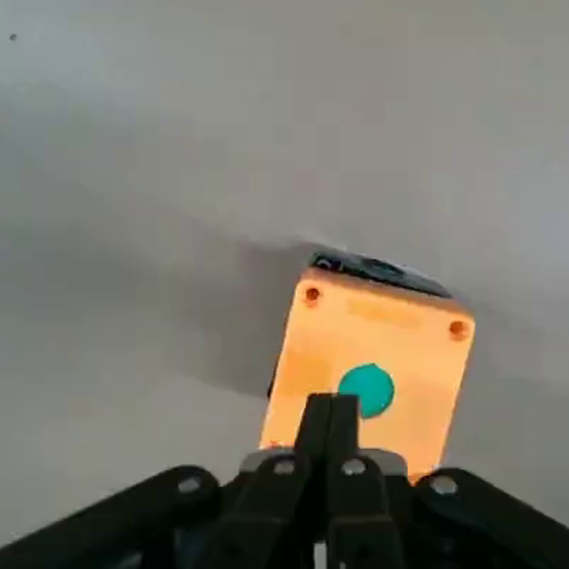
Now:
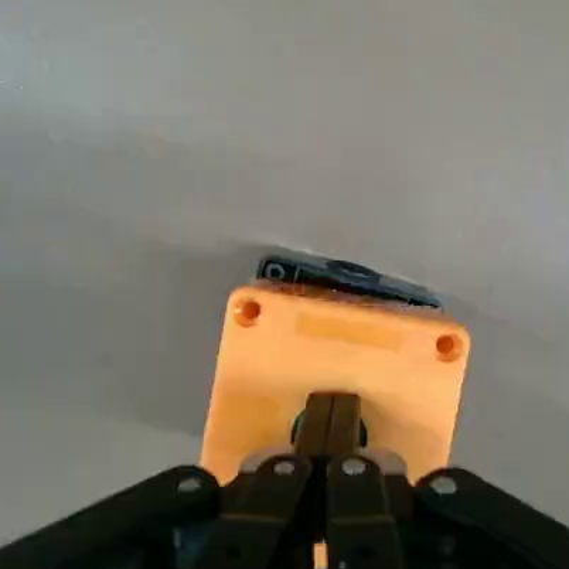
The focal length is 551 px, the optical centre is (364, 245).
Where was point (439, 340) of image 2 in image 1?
[452, 324]
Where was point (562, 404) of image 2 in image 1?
[544, 381]
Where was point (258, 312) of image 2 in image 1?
[317, 295]
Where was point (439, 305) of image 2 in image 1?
[452, 297]
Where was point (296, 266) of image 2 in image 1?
[340, 262]
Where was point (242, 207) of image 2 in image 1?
[295, 211]
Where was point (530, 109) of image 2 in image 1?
[530, 143]
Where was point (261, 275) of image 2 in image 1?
[312, 267]
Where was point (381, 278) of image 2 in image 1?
[404, 274]
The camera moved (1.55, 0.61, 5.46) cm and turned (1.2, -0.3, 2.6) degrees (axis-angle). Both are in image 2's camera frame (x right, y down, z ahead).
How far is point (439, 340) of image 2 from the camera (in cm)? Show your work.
Match in image 1: (452, 324)
Lens distortion: small
Corrected for the turn = (452, 324) rotated by (-1.2, 0.3, -2.6) degrees = (459, 332)
Parallax in x = 459 - 439 = 20 px
Pixels from centre = 459 - 364 = 95 px
Depth = (focal length * move right - pixels from centre * move ahead) / parallax = (551 * 1.55 - 95 * 5.46) / 20 = (854.05 - 518.7) / 20 = 335.35 / 20 = 16.8 cm
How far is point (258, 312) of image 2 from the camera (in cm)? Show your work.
Match in image 1: (317, 295)
Lens distortion: small
Corrected for the turn = (317, 295) rotated by (-1.2, 0.3, -2.6) degrees = (322, 309)
Parallax in x = 322 - 258 = 64 px
Pixels from centre = 322 - 364 = -42 px
Depth = (focal length * move right - pixels from centre * move ahead) / parallax = (551 * 1.55 - (-42) * 5.46) / 64 = (854.05 - (-229.32)) / 64 = 1083.37 / 64 = 16.9 cm
